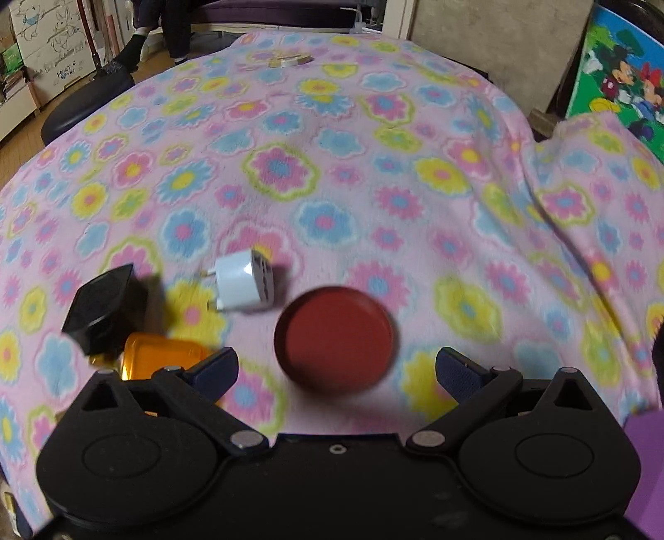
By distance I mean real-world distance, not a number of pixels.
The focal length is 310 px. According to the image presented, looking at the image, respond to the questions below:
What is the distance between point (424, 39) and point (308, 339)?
0.662m

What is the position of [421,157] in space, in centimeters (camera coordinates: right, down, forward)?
(8.7, -12.4, 30.6)

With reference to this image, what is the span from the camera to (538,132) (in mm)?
473

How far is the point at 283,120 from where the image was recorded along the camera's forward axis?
0.309 m

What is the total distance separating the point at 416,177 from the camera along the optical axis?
286 millimetres

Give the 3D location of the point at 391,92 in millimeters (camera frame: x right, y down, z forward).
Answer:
(70, -247, 367)

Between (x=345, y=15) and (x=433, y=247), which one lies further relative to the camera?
(x=345, y=15)

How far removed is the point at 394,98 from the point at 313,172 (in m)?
0.175

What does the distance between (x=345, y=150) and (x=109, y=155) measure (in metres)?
0.344

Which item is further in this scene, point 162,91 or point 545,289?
point 162,91

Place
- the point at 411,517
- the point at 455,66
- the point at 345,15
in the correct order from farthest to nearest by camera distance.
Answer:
the point at 345,15 > the point at 455,66 > the point at 411,517

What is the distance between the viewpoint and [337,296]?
0.213 m

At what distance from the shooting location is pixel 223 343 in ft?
0.654

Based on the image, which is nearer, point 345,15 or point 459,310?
point 459,310

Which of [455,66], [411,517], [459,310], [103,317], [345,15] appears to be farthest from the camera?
[345,15]

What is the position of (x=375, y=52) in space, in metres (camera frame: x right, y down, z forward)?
(0.064, -0.396, 0.452)

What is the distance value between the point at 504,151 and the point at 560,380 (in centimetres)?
39.5

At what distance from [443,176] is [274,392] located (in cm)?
25.0

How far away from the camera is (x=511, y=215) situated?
0.908 ft

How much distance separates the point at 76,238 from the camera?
242 millimetres

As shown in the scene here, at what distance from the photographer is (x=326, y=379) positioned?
186 millimetres

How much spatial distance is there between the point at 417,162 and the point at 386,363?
0.693 ft

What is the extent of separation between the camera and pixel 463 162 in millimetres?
313
